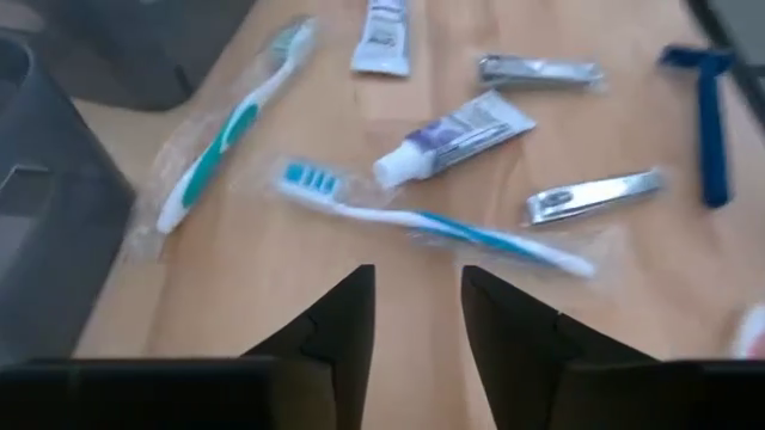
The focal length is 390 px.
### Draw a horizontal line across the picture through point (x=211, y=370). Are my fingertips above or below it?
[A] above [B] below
[A] above

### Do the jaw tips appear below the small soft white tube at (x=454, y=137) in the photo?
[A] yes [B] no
[A] yes

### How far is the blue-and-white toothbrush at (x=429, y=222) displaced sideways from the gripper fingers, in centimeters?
Right: 1.1 centimeters

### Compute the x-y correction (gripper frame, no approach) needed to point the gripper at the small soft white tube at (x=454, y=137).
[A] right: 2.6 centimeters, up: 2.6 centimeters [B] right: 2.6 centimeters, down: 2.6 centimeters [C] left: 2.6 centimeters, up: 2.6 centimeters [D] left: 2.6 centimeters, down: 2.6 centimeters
[A] right: 2.6 centimeters, up: 2.6 centimeters

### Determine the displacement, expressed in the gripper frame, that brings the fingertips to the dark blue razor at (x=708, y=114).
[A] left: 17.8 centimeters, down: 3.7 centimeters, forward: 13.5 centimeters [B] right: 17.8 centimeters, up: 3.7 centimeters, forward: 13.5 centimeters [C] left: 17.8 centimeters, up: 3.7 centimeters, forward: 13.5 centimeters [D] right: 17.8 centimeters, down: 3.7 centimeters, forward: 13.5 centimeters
[B] right: 17.8 centimeters, up: 3.7 centimeters, forward: 13.5 centimeters

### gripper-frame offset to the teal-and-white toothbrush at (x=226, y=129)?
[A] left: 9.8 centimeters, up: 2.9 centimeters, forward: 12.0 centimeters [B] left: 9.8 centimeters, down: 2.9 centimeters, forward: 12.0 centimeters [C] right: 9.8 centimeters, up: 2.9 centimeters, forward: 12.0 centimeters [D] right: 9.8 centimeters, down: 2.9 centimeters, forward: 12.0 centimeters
[A] left: 9.8 centimeters, up: 2.9 centimeters, forward: 12.0 centimeters

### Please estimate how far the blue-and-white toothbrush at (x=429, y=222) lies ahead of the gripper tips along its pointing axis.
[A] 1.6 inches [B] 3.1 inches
[B] 3.1 inches

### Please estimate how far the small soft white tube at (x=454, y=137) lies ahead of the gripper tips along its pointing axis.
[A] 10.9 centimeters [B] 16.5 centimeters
[A] 10.9 centimeters

